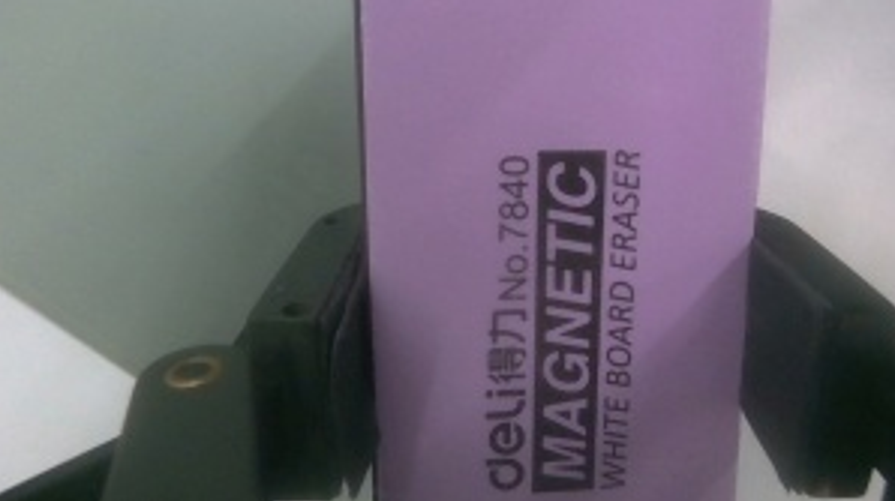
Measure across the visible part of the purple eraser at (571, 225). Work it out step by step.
Real span ≈ 4.8 cm
Edges: (370, 225), (752, 225)
Apparent span = 752 - 370 = 382 px
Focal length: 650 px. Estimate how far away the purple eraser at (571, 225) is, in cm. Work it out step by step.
Distance from the camera = focal length * real span / apparent span = 650 * 4.8 / 382 = 8.2 cm
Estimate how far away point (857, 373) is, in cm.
7.1
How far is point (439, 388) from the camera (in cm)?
8.2
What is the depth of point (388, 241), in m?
0.080
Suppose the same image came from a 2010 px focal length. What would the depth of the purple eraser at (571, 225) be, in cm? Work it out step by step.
Distance from the camera = focal length * real span / apparent span = 2010 * 4.8 / 382 = 25.3 cm
